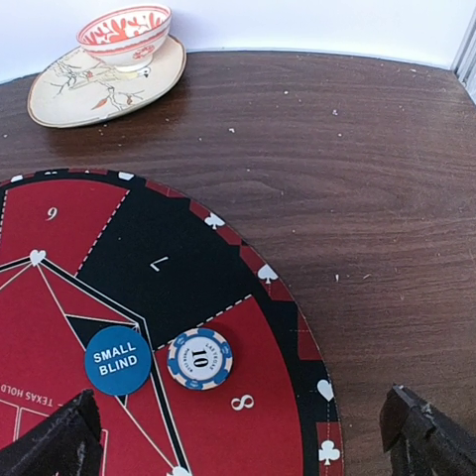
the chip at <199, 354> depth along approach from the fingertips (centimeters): 9.2
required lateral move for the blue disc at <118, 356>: left
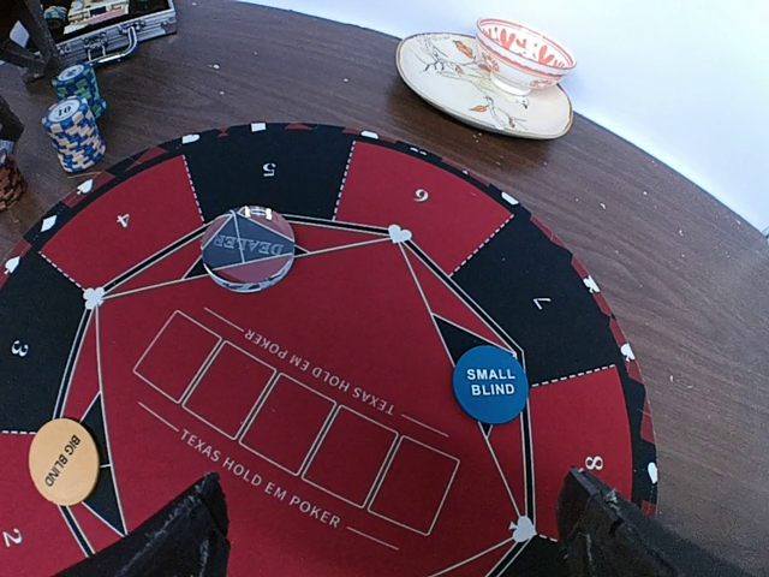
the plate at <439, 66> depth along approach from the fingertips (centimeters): 40.2
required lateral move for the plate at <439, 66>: right
